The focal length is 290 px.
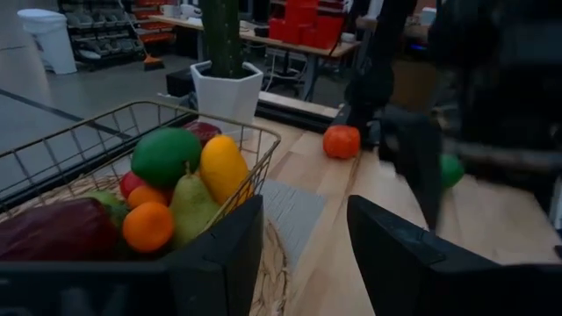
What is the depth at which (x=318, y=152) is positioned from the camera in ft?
2.01

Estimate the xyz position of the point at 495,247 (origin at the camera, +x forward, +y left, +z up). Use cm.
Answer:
(42.5, -32.2, -13.1)

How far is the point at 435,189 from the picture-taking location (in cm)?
19.7

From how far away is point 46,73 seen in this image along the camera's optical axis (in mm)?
3296

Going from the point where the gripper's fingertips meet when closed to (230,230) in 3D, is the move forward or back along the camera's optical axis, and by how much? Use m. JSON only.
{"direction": "back", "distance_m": 0.035}

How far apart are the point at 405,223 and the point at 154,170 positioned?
0.29 meters

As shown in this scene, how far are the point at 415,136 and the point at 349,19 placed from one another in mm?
2271

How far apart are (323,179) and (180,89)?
9.559 feet

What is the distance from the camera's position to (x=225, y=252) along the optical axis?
0.06 meters

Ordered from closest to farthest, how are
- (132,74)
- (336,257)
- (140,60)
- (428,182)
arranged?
(428,182) < (336,257) < (132,74) < (140,60)

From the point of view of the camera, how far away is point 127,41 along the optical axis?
3817 mm

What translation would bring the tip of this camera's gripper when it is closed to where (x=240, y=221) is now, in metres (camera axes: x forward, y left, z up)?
(-0.029, 0.022, 0.002)

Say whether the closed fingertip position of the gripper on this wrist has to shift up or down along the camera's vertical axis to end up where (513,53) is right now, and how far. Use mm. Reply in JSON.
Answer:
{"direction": "up", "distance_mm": 89}

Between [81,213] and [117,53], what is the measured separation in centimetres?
425.3

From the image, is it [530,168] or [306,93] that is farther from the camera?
[306,93]

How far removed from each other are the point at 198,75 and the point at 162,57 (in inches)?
167.26

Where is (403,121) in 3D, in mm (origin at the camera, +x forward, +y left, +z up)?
(224, -95, 31)

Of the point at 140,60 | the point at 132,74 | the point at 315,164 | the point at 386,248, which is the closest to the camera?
the point at 386,248

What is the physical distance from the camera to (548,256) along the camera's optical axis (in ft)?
1.38

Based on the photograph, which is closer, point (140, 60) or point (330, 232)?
point (330, 232)

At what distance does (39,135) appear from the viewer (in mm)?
2215

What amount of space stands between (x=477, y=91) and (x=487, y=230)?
34.2 cm

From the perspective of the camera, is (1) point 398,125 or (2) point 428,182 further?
(1) point 398,125

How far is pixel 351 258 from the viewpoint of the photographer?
377 millimetres

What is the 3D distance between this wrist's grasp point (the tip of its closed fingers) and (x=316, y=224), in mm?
327

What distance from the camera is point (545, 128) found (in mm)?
196

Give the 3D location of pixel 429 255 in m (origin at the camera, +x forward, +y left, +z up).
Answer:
(0.062, -0.032, -0.021)
